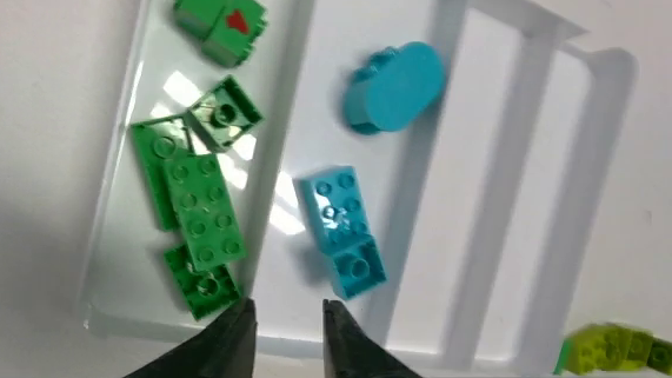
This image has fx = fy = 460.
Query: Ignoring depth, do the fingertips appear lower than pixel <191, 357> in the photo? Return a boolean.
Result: false
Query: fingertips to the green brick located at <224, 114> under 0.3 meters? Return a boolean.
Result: true
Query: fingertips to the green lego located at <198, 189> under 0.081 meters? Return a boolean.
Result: false
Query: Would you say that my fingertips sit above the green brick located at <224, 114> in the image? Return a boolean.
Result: false
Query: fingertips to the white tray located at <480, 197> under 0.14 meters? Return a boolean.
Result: false
